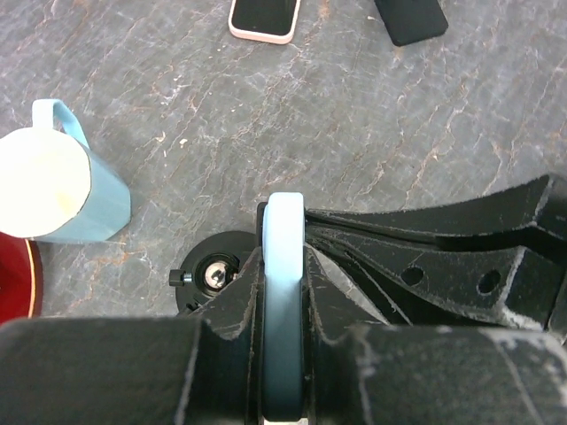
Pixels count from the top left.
Give the depth of pixel column 50, row 14 relative to the camera. (in cm)
Maybe 39.5 centimeters.
What's the distance from my viewpoint to pixel column 552, row 48, in cm?
Roughly 41.9 centimeters.
Please tell me the depth of pixel column 250, row 355 as seen from the camera. (in cm)
Approximately 7.1 centimeters.
